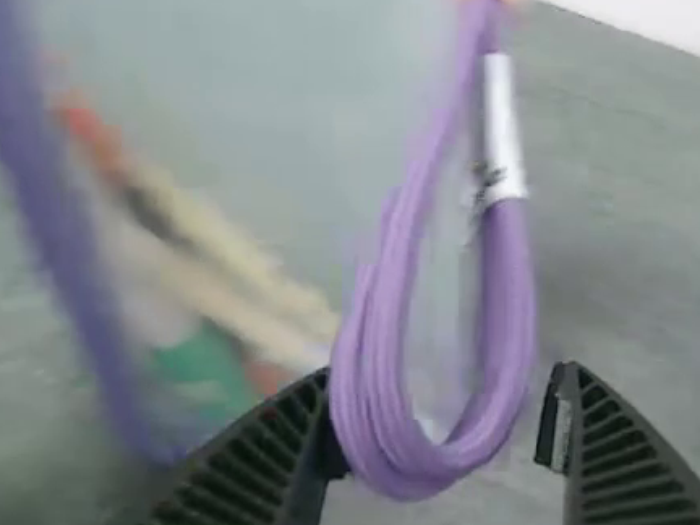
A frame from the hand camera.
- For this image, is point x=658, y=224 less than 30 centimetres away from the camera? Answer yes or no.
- no
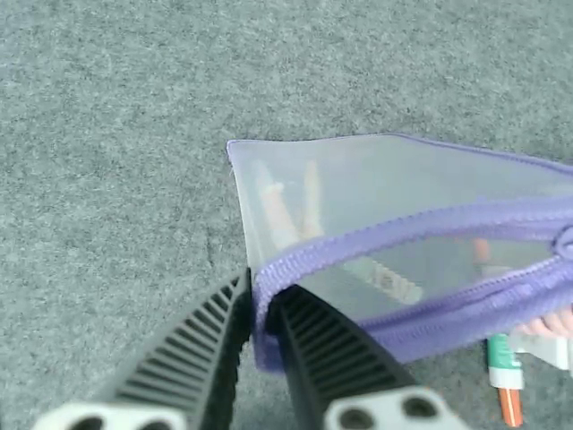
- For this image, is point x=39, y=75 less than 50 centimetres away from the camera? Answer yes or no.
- yes
